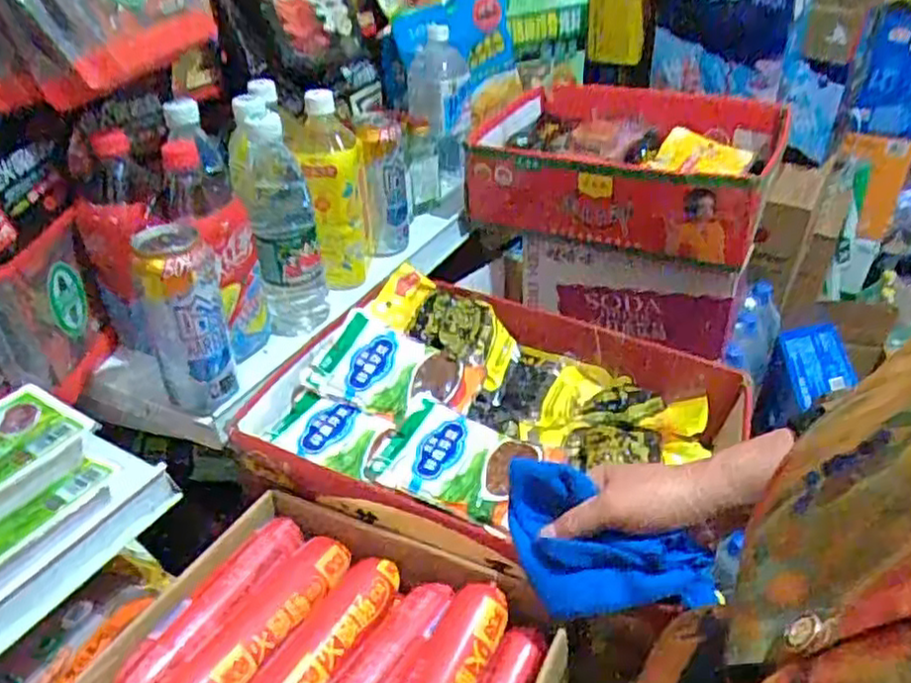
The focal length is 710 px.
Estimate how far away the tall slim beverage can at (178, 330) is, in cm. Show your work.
Edges: (166, 222), (201, 415)
Real size ≈ 17.2 cm
Apparent size = sqrt((201 - 166)^2 + (415 - 222)^2) = 196 px
Depth = focal length * real size / apparent size = 710 * 17.2 / 196 = 62.3 cm
